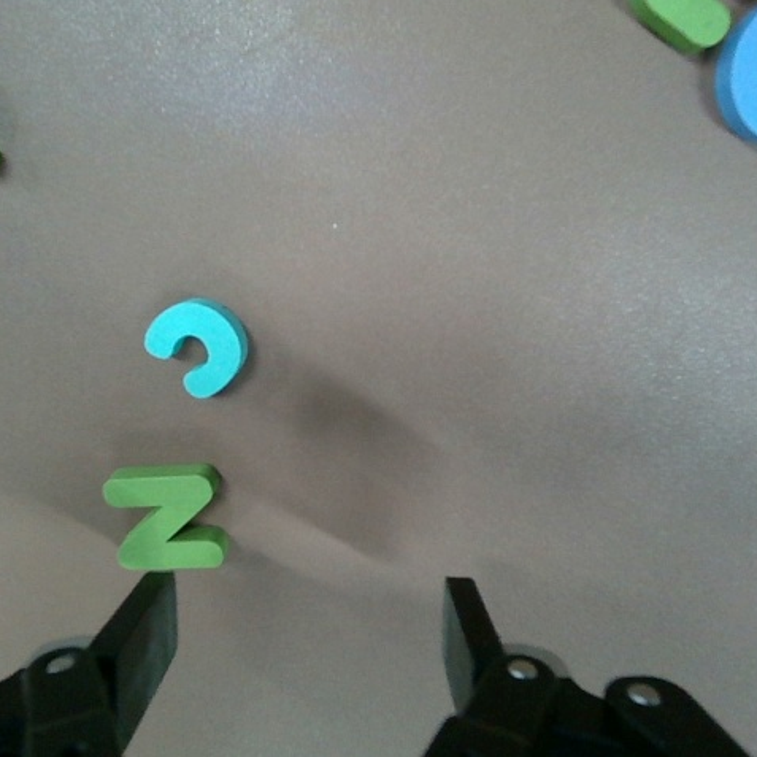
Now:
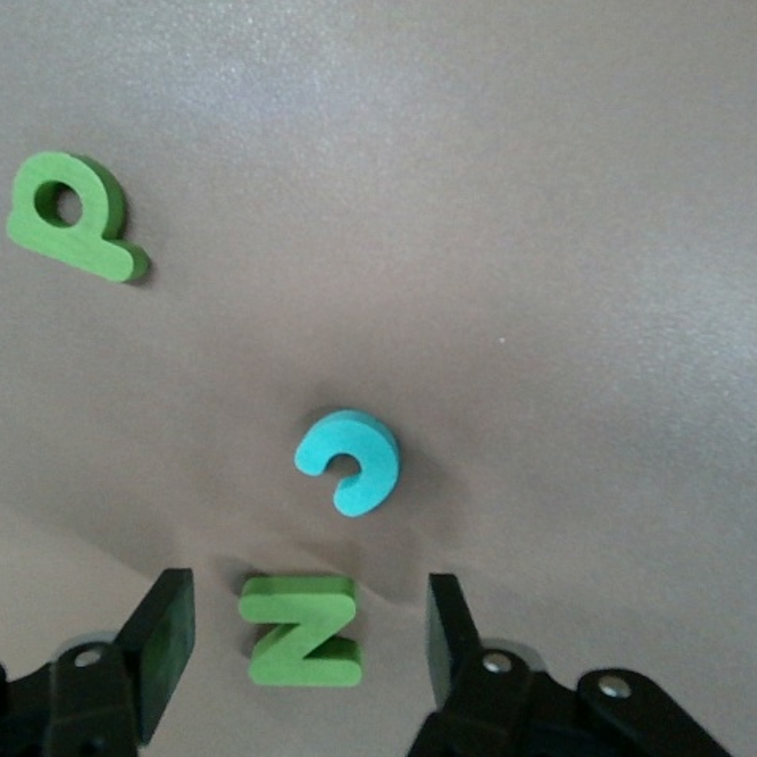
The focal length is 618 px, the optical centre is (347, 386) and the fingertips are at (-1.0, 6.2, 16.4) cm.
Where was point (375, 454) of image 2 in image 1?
[220, 338]
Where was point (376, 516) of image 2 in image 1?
[230, 403]
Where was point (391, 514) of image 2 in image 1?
[242, 400]
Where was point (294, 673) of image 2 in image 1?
[160, 556]
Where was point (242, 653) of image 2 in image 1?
[112, 541]
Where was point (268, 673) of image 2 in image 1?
[137, 557]
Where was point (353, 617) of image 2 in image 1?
[211, 499]
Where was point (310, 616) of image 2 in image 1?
[170, 499]
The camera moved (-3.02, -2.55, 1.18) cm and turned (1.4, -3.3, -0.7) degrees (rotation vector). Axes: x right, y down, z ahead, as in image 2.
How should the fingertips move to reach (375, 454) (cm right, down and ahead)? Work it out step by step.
In image 1: (220, 338)
Lens distortion: small
Corrected for the turn = (220, 338) rotated by (-1.4, 3.3, 0.7) degrees = (257, 352)
Disparity in x = 257 - 375 = -118 px
Pixels from centre = 257 - 347 = -90 px
Depth = (focal length * move right - pixels from centre * move ahead) / disparity = (618 * (-3.02) - (-90) * 1.18) / (-118) = (-1866.36 - (-106.2)) / (-118) = -1760.16 / (-118) = 14.9 cm
Right of the camera = (x - centre x) * depth / focal length = (375 - 347) * 14.9 / 618 = 0.7 cm
Down from the camera = (y - centre y) * depth / focal length = (454 - 386) * 14.9 / 618 = 1.6 cm
From the fingertips = (right, down, depth) - fingertips = (0.7, 1.6, 14.9) - (-1.0, 6.2, 16.4) = (1.7, -4.6, -1.5) cm
If I closed now, would that point be between the fingertips? no
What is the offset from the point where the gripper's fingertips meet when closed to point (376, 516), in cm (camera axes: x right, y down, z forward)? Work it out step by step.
In image 1: (230, 403)
Lens distortion: small
Corrected for the turn = (230, 403) rotated by (-1.4, 3.3, 0.7) degrees = (266, 417)
Disparity in x = 266 - 376 = -110 px
Pixels from centre = 266 - 347 = -81 px
Depth = (focal length * move right - pixels from centre * move ahead) / disparity = (618 * (-3.02) - (-81) * 1.18) / (-110) = (-1866.36 - (-95.58)) / (-110) = -1770.78 / (-110) = 16.1 cm
Right of the camera = (x - centre x) * depth / focal length = (376 - 347) * 16.1 / 618 = 0.8 cm
Down from the camera = (y - centre y) * depth / focal length = (516 - 386) * 16.1 / 618 = 3.4 cm
From the fingertips = (right, down, depth) - fingertips = (0.8, 3.4, 16.1) - (-1.0, 6.2, 16.4) = (1.8, -2.8, -0.3) cm
If I closed now, would that point be between the fingertips? no
